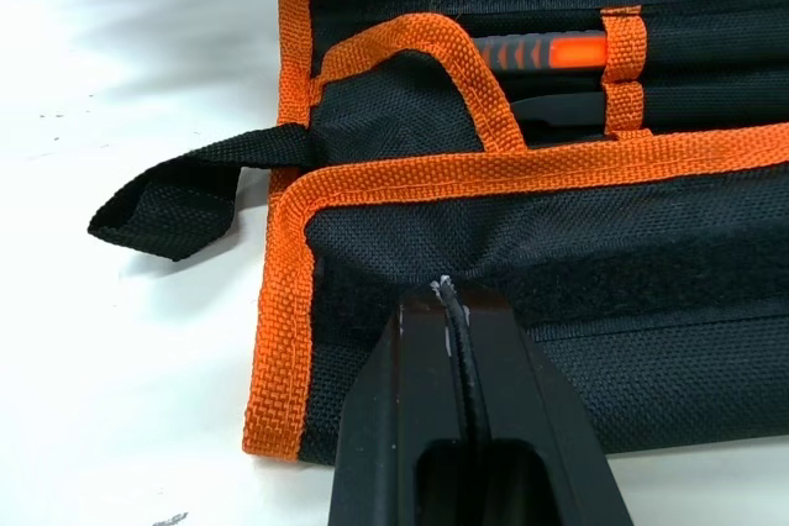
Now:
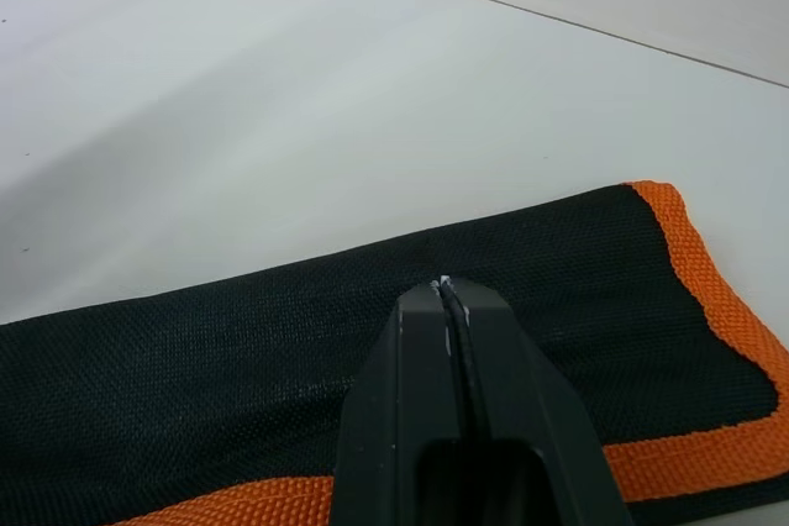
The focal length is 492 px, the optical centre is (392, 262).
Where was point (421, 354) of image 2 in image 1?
on the gripper
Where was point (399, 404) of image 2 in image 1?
on the gripper
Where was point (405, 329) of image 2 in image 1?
on the gripper
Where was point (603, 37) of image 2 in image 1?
out of view
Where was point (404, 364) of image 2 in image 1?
on the gripper
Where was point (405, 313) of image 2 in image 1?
on the gripper
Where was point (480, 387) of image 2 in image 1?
on the gripper
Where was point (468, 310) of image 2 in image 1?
on the gripper
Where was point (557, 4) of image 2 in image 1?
out of view
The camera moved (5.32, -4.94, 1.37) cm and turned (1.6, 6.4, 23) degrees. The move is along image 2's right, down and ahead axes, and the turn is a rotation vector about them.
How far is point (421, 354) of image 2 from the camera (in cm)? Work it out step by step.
In image 1: it moves with the camera, so can't triangulate
Depth by eye ≈ 6.7 cm
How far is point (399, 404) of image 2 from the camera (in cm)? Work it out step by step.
In image 1: it moves with the camera, so can't triangulate
Depth by eye ≈ 6.1 cm
